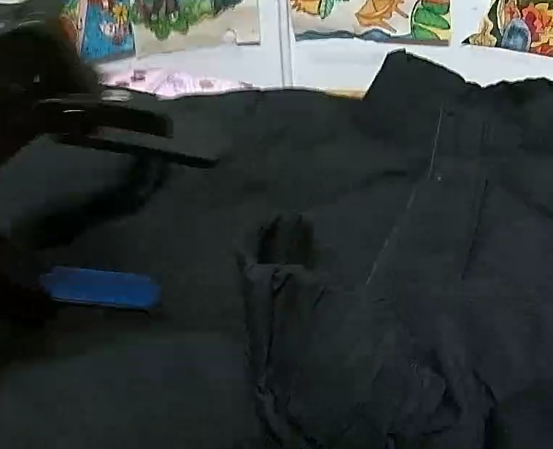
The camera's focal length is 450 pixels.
> The spot at pixel <219, 100> is how far from the camera? Report lengths in millimeters. A rough figure will do.
About 460 millimetres.
> Can you measure the spot at pixel <510, 162> to the spot at pixel <216, 246>? Report lengths in millimeters. A rough figure will do.
About 281 millimetres.
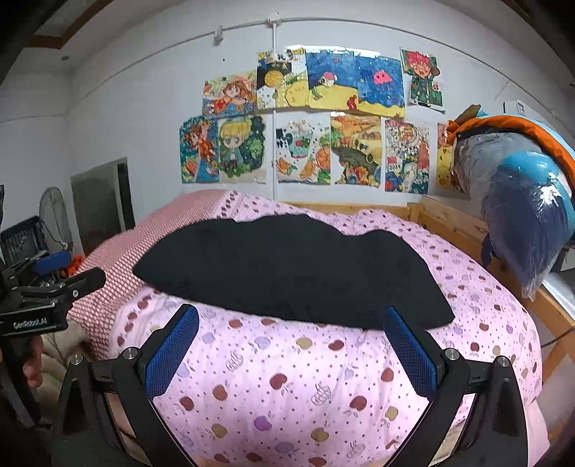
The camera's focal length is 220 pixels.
> The spot at pixel <430, 237> is how far from the camera? Report lengths in millimeters. A rough figure will do.
About 575 millimetres.
> Can you measure the spot at pixel <436, 121> to the spot at pixel <461, 304>? Report lengths in millimeters. A rough figure will do.
About 1024 millimetres.
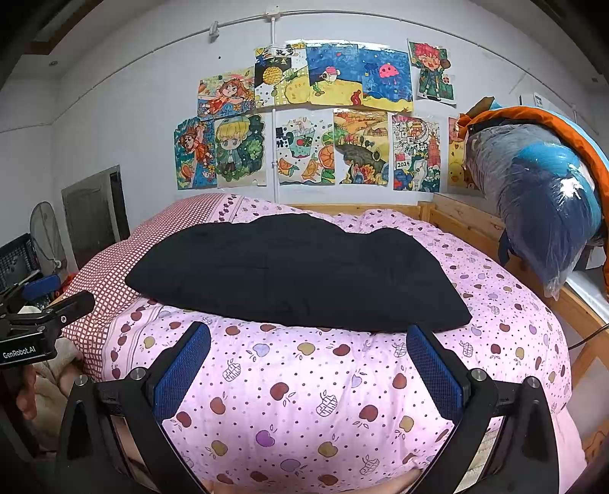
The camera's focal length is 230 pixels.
> The spot at pixel <289, 55> is how far from the camera? Report lengths in millimeters. A rough figure will do.
About 791 millimetres.
> Can you measure the spot at pixel <220, 304> to the spot at pixel <289, 55>? Report lengths in millimeters. A rough figure will do.
About 1117 millimetres.
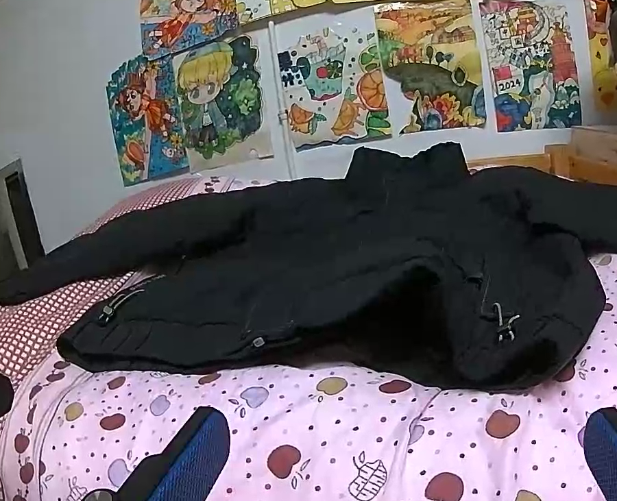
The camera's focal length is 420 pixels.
> The spot at pixel <518, 42> is how far from the camera? Report lengths in millimeters. A rough figure will do.
About 916 millimetres.
> Can you measure the spot at pixel <331, 40> to the spot at pixel <116, 49>? Report lengths in millimeters. A rough figure will do.
About 594 millimetres.
